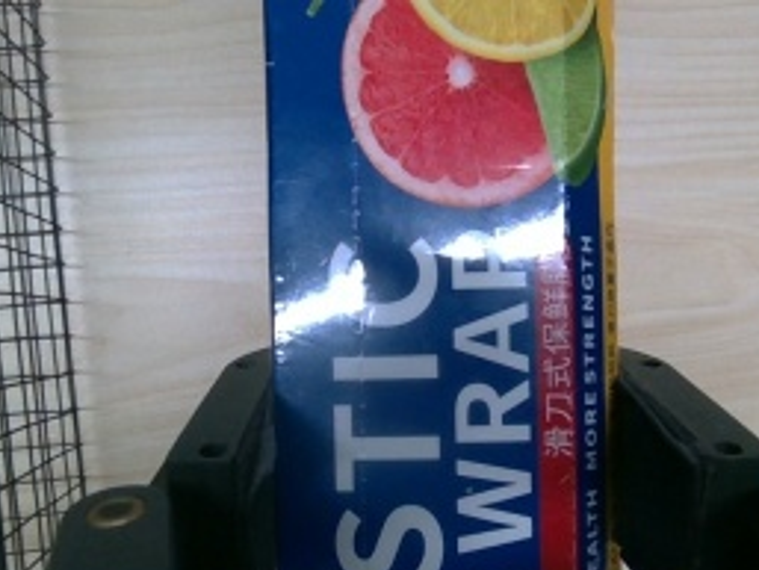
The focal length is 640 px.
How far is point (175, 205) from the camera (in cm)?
23.6
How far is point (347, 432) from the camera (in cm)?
8.4
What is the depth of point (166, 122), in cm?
23.4
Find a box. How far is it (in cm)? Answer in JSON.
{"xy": [441, 355], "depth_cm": 8.4}
